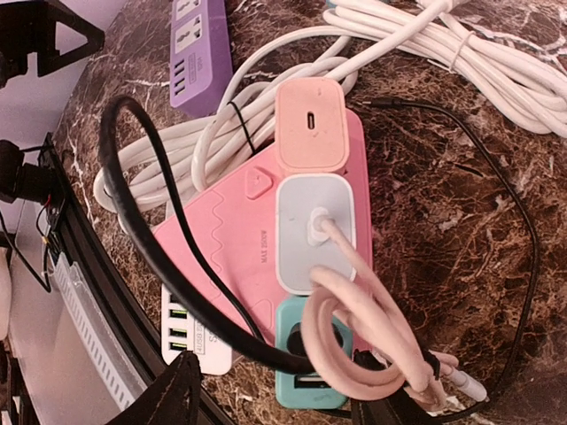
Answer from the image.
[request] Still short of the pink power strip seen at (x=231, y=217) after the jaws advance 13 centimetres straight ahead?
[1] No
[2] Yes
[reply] [1]
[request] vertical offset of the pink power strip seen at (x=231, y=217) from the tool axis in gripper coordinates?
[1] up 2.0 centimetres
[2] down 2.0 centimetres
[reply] [1]
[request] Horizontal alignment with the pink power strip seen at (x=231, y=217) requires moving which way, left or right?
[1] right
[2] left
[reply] [2]
